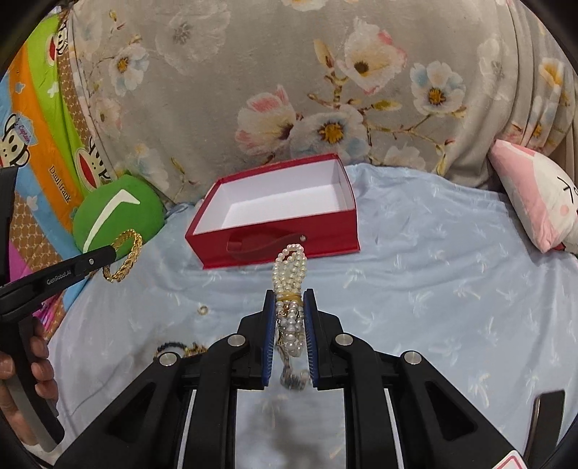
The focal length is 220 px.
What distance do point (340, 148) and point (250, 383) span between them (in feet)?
1.962

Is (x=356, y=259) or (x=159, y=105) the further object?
(x=159, y=105)

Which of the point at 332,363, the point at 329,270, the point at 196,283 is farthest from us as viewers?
the point at 196,283

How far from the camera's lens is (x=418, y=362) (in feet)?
0.200

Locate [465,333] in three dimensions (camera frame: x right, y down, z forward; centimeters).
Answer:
(24.4, 12.6, 22.1)

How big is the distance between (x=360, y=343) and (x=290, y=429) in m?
0.205

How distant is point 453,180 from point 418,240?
0.985ft

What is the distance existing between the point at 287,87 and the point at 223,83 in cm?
15.9

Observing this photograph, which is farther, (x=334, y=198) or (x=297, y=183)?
(x=297, y=183)

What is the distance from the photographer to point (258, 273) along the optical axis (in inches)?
15.88

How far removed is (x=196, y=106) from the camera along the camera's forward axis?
1.570 ft

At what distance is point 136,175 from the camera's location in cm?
64.3

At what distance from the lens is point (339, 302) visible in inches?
12.71

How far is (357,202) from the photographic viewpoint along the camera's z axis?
0.507 metres

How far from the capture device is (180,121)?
1.670 ft

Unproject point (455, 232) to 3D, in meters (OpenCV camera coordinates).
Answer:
(0.355, -0.022, 0.385)

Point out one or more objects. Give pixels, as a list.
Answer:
- white pearl bracelet (290, 265)
- dark bead bracelet (173, 347)
- small ring (203, 309)

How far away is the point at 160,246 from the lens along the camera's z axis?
1.806 feet
